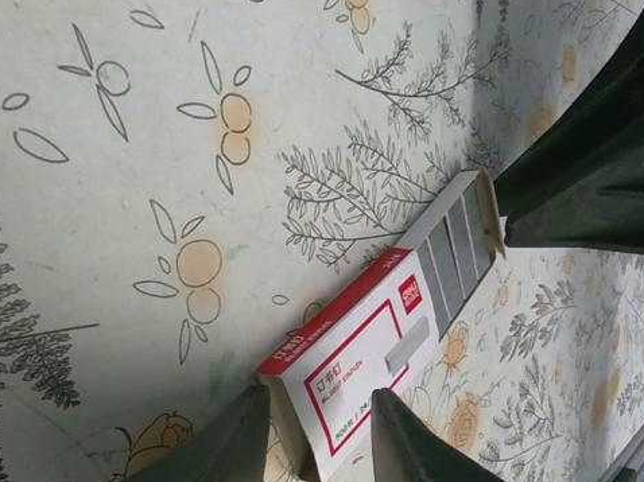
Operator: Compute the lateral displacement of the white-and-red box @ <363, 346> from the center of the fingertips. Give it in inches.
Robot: Right: 0.5 inches.
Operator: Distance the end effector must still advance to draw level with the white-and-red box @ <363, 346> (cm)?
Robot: 2.0 centimeters.
